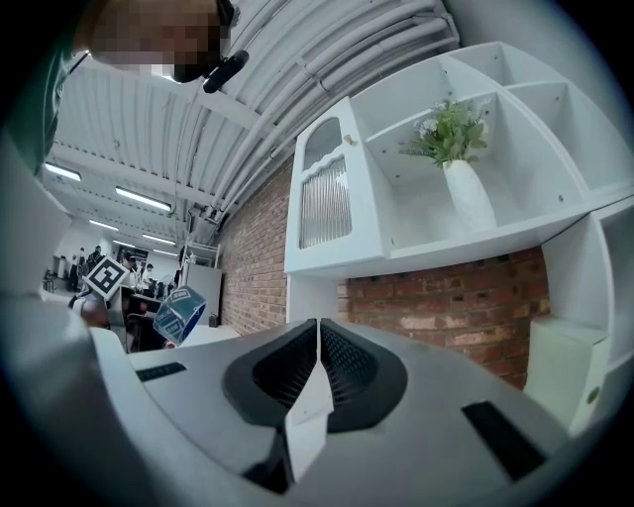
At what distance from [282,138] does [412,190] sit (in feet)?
4.64

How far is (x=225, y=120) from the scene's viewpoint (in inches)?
51.52

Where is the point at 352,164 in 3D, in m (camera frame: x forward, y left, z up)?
(0.349, -0.088, 0.209)

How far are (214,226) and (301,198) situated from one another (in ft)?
12.38

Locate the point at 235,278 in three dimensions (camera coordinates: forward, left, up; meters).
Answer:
(1.775, 1.065, -0.417)

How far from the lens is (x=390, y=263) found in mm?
301

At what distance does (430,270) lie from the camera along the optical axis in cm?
44.2

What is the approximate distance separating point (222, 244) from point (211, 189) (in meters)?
1.14

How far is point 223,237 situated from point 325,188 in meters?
3.29

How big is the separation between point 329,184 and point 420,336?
1.905ft

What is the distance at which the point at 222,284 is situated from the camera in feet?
7.35

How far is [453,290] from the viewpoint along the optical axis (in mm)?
376

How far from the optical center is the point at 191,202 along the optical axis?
9.356 ft

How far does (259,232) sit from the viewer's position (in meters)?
1.53

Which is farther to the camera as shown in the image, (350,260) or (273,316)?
(273,316)

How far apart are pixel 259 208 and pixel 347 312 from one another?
1562 mm

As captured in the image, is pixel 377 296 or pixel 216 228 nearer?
pixel 377 296

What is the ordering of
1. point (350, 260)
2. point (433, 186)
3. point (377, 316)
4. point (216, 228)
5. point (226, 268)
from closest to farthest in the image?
point (350, 260), point (433, 186), point (377, 316), point (226, 268), point (216, 228)

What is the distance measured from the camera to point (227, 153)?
1.78 meters

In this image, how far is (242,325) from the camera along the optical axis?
1.38m

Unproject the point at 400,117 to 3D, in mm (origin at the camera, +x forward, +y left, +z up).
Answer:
(476, -360, 561)

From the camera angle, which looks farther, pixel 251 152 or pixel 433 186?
pixel 251 152

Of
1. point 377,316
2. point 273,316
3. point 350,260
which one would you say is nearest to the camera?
point 350,260
